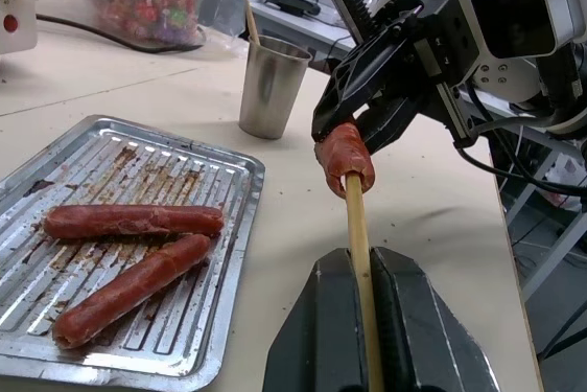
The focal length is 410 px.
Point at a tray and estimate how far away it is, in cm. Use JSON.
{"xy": [165, 347], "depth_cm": 18.8}
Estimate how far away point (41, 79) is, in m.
0.37
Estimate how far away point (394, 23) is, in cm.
19.9
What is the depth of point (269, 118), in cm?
41.3
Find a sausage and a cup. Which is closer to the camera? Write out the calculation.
Sausage: pixel (81, 323), depth ≈ 16.8 cm
Cup: pixel (276, 63), depth ≈ 38.3 cm
Compare the depths: 16.8 < 38.3
Closer: sausage
